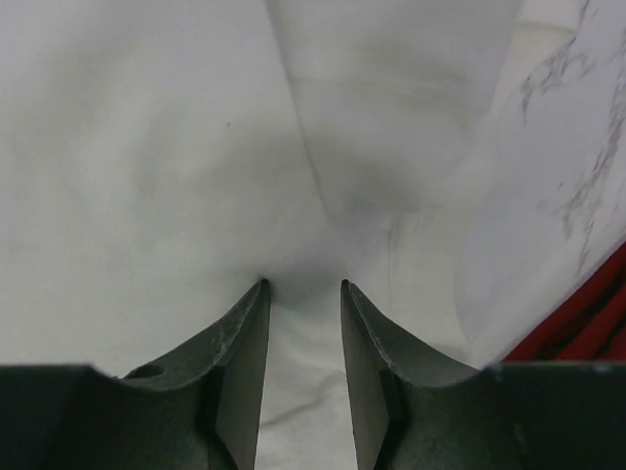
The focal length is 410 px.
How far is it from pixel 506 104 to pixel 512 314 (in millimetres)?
110

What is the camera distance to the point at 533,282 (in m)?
0.205

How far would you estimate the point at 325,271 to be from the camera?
161 millimetres

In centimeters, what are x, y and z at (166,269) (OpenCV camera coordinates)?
(-5.0, 1.2, 13.9)

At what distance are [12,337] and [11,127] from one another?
0.229ft

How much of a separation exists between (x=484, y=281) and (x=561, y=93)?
8.7 cm

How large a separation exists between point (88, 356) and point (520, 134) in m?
0.186

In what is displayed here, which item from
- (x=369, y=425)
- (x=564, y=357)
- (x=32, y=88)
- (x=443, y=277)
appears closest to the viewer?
(x=369, y=425)

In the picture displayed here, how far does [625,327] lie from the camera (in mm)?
197

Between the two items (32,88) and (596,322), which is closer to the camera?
(32,88)

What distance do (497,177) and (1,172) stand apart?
17.4 centimetres

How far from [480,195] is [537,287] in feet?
0.239

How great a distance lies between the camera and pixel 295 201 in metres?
0.144

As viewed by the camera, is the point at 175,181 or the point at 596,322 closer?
the point at 175,181

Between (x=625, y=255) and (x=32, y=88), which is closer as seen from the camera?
(x=32, y=88)

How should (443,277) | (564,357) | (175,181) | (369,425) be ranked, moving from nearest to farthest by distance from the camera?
(369,425)
(175,181)
(443,277)
(564,357)

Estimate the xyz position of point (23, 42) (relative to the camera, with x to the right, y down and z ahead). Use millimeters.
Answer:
(-74, -49, 101)

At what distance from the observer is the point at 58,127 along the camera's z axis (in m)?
0.111

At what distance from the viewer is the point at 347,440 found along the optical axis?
0.688ft

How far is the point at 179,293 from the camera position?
0.474ft

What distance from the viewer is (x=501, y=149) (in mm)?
164

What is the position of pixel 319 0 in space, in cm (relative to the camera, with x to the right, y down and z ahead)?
(0.2, -7.0, 12.0)

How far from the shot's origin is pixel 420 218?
16.5 cm
